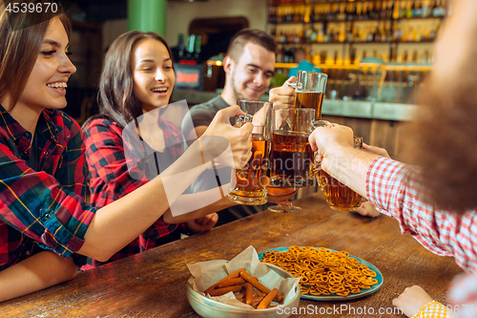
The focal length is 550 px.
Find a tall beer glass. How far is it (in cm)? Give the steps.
Position in the image: (259, 158)
Edges: (249, 204), (259, 101)
Size in the image = √((259 - 249)² + (204 - 101)²) = 103 px
Physical size ≈ 21.2 cm
Distance from the camera = focal length · physical size / size in the image = 550 · 21.2 / 103 = 113.2 cm
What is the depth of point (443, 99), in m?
0.703
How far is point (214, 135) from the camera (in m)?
1.079
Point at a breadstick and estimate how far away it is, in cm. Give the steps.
Position in the image: (259, 285)
Edges: (240, 271), (280, 301)
Size in the image = √((280 - 240)² + (301 - 271)²) = 50 px
Physical size ≈ 9.2 cm
Distance from the camera = focal length · physical size / size in the image = 550 · 9.2 / 50 = 101.2 cm
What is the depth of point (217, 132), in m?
1.077
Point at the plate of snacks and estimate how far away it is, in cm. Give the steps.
Position in the image: (326, 272)
Edges: (259, 254), (381, 286)
Size in the image = √((381 - 259)² + (286 - 254)²) = 126 px
Physical size ≈ 26.3 cm
Distance from the camera = focal length · physical size / size in the image = 550 · 26.3 / 126 = 114.8 cm
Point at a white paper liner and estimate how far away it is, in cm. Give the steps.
Position in the image: (236, 264)
Edges: (191, 272), (299, 282)
Size in the image = √((299 - 191)² + (282 - 272)²) = 108 px
Physical size ≈ 20.4 cm
Distance from the camera = focal length · physical size / size in the image = 550 · 20.4 / 108 = 103.9 cm
